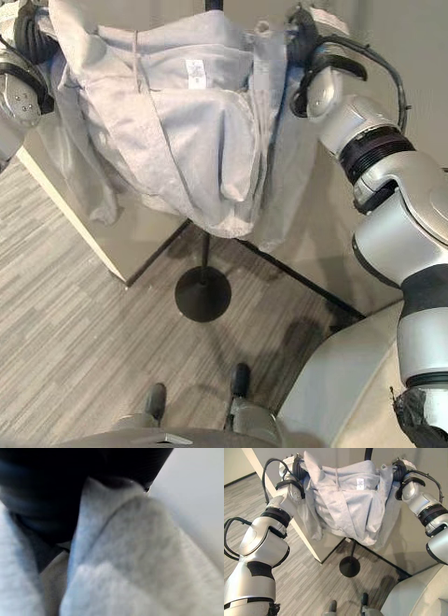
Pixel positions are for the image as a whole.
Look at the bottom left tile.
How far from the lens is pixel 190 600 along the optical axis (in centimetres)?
8.4

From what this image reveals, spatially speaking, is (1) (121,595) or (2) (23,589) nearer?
(1) (121,595)

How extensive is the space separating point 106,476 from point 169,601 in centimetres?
9.9

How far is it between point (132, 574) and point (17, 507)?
3.53 inches

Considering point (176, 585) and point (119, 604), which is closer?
point (119, 604)

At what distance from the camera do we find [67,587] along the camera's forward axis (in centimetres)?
7.0

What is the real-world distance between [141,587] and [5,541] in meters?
0.10

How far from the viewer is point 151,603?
79 mm

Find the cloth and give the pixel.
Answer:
(140, 553)

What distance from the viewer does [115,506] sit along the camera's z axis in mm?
70

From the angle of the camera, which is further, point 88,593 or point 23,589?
point 23,589

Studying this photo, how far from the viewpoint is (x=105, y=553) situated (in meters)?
0.07

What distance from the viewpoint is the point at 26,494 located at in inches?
2.65

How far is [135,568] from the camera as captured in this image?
0.212 feet

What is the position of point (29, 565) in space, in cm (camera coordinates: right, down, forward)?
(-5.7, 2.1, 8.2)

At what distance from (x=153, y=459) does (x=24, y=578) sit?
124 millimetres

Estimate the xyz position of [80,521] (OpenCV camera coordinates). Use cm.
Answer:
(-1.7, -1.0, 7.2)

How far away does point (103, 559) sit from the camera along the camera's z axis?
0.219ft
